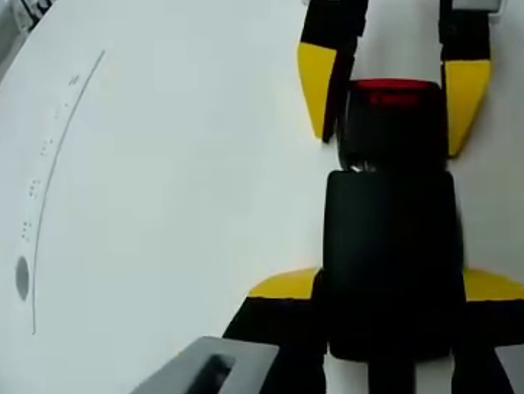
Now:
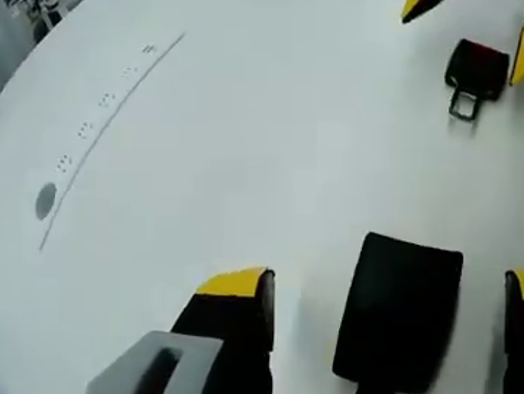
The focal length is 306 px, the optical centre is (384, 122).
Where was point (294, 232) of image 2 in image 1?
[248, 216]
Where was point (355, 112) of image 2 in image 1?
[283, 65]
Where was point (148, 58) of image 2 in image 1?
[75, 89]
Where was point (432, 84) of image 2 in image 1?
hidden
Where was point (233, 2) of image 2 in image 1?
[145, 3]
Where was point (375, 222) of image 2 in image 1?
hidden
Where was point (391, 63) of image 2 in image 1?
hidden
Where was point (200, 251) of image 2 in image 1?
[161, 269]
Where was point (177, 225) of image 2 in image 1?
[133, 248]
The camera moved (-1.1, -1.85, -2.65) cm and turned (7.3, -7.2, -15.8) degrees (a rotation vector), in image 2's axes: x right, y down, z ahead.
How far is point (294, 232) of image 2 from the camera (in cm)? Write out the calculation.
Same point in image 1: (248, 216)
Lens distortion: too large to triangulate
Estimated depth: about 16.8 cm
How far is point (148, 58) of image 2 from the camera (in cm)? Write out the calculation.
Same point in image 1: (75, 89)
Lens distortion: too large to triangulate
Estimated depth: about 27.1 cm
